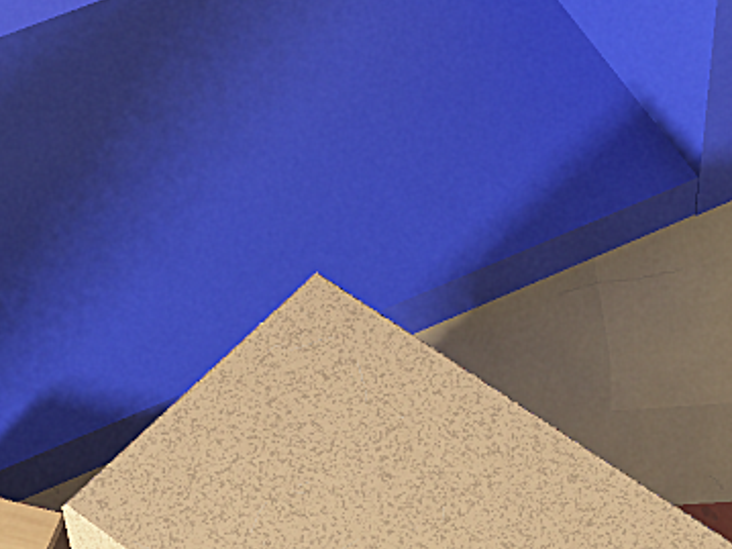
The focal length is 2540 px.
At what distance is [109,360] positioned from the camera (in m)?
0.649

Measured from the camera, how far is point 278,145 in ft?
2.274

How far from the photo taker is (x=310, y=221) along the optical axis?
67.6cm

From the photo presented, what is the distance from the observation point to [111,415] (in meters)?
0.638

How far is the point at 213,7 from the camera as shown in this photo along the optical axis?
0.727m

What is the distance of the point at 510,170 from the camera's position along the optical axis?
0.685 meters

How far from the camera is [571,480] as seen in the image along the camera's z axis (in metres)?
0.555

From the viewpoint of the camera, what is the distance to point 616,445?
0.646 m

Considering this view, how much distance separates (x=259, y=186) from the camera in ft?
2.244
